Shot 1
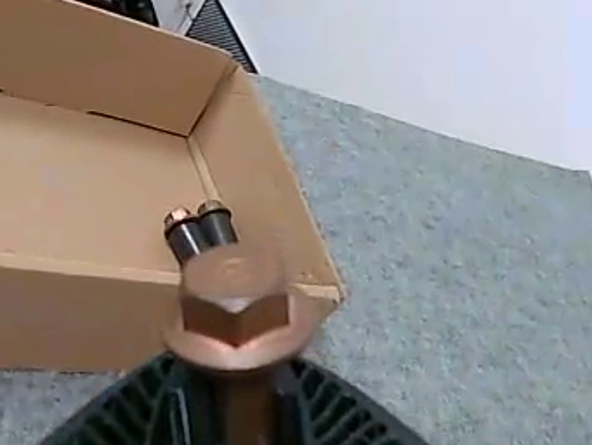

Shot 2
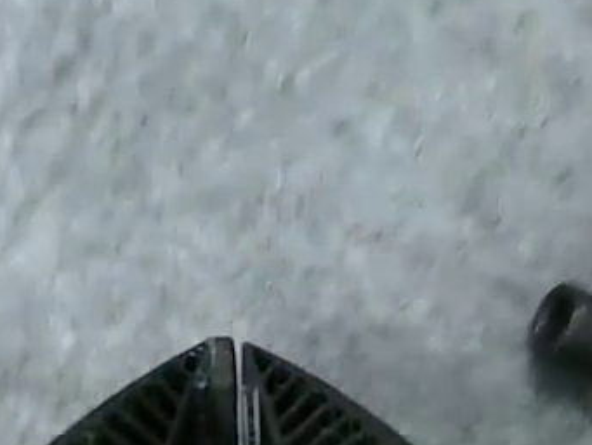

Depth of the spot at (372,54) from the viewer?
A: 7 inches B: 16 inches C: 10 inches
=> A
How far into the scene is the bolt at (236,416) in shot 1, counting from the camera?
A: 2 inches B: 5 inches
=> B
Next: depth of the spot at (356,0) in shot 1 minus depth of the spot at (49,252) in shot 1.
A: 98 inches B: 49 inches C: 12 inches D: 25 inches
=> D
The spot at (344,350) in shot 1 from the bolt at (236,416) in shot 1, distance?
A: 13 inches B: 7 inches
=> A
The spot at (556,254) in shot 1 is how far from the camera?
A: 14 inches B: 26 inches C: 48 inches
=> B
